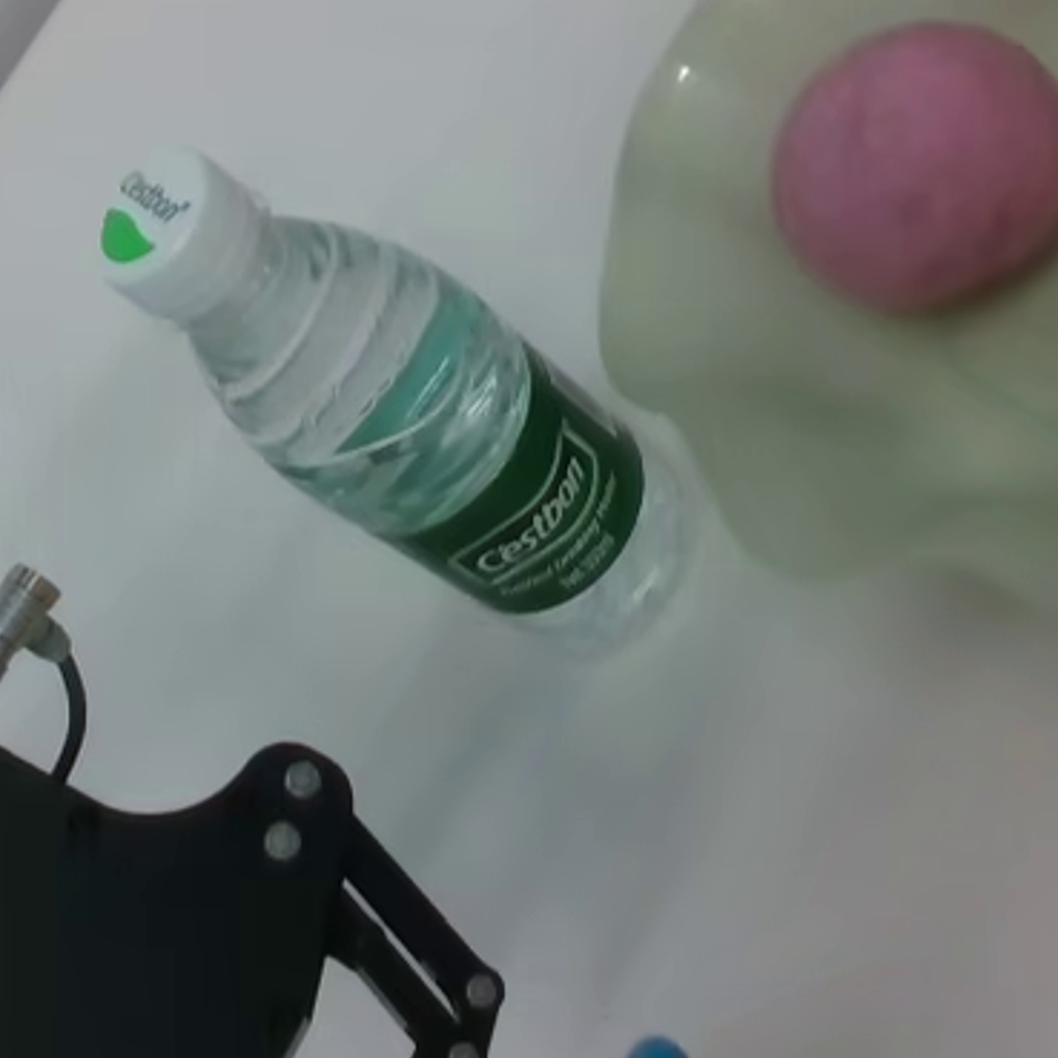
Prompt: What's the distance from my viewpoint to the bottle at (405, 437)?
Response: Close to 14.7 inches.

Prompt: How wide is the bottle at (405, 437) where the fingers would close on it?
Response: roughly 2.3 inches

